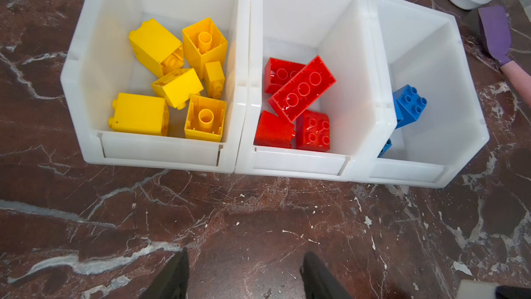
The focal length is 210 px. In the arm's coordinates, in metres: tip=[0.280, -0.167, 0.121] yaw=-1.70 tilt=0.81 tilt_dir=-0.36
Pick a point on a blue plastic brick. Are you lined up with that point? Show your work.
Blue plastic brick: at (412, 104)
Going straight down, the gripper lands at: (217, 239)
Error right in the image ≈ 0.217 m
Error up in the image ≈ 0.135 m
Image right, in the arm's axes = (cos(yaw), sin(yaw)) = (cos(-1.70), sin(-1.70)) = (-0.129, -0.992)
Image up, in the arm's axes = (-sin(yaw), cos(yaw)) = (0.992, -0.129)
Move = error right × image right + error up × image up = 0.217 × (-0.129, -0.992) + 0.135 × (0.992, -0.129) = (0.106, -0.233) m
Goal = tip + move = (0.280, -0.167) + (0.106, -0.233) = (0.386, -0.400) m
Distance to move = √(0.106² + (-0.233)²) = 0.256 m
Lined up (within 0.02 m)? 0.256 ≥ 0.02, so no
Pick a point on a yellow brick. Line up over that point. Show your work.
Yellow brick: at (142, 115)
Going straight down, the gripper lands at: (217, 239)
Error right in the image ≈ -0.072 m
Error up in the image ≈ 0.097 m
Image right, in the arm's axes = (cos(yaw), sin(yaw)) = (cos(-1.70), sin(-1.70)) = (-0.129, -0.992)
Image up, in the arm's axes = (-sin(yaw), cos(yaw)) = (0.992, -0.129)
Move = error right × image right + error up × image up = -0.072 × (-0.129, -0.992) + 0.097 × (0.992, -0.129) = (0.106, 0.059) m
Goal = tip + move = (0.280, -0.167) + (0.106, 0.059) = (0.386, -0.108) m
Distance to move = √(0.106² + 0.059²) = 0.121 m
Lined up to begin with (within 0.02 m)? 0.121 ≥ 0.02, so no
